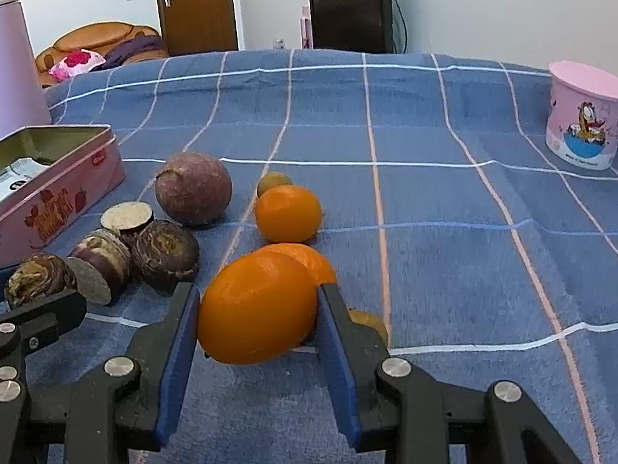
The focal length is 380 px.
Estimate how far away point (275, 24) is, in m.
3.160
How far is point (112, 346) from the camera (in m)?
0.165
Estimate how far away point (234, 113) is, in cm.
42.9
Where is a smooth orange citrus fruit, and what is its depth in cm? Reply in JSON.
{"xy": [260, 303], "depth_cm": 10.6}
